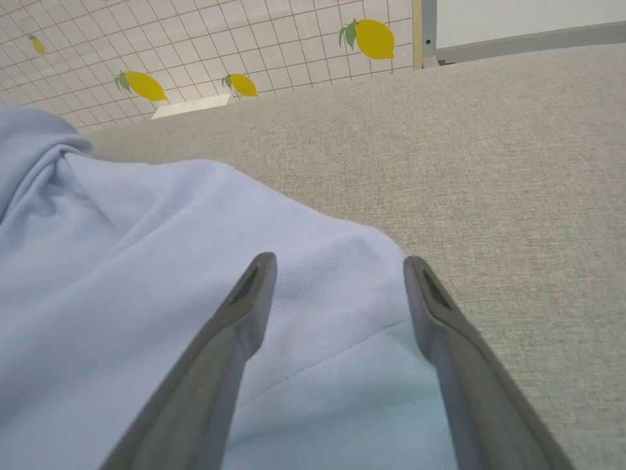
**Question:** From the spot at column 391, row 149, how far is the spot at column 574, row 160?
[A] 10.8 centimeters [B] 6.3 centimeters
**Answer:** A

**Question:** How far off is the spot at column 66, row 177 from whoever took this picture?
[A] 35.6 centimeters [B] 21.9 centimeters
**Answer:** B

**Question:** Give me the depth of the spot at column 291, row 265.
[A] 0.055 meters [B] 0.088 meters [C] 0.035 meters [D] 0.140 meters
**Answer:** D

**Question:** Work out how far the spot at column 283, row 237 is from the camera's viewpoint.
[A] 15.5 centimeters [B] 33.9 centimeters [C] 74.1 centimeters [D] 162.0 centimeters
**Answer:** A

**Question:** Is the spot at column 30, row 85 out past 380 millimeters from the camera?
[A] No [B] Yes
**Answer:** B

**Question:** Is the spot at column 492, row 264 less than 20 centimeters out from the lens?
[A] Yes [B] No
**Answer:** A

